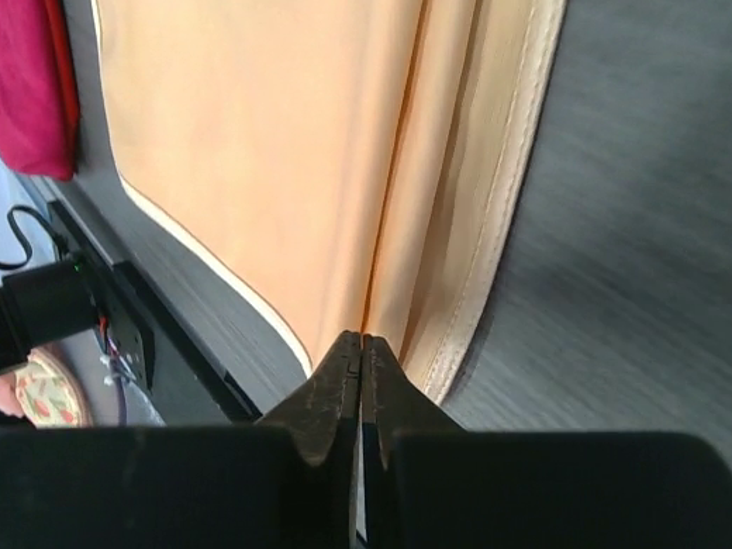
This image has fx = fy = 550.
**Is the spot at (x=493, y=224) in front of the napkin near (x=272, y=113), as seen from the camera? Reply YES or NO.**
YES

**quick q: the spot at (x=583, y=35) farther from cam than the spot at (x=283, y=114)? Reply YES or NO.**
NO

**Depth reading at the spot at (x=499, y=156) in mm?**
131 millimetres

**Need the farther of the spot at (x=314, y=270) and the spot at (x=627, y=213) from the camera.**
the spot at (x=314, y=270)

**Checking: how far is the spot at (x=720, y=24) from my camera right now in mm?**
90 millimetres

**The napkin near (x=272, y=113) from the spot at (x=499, y=156), distance in mm?**
97 millimetres

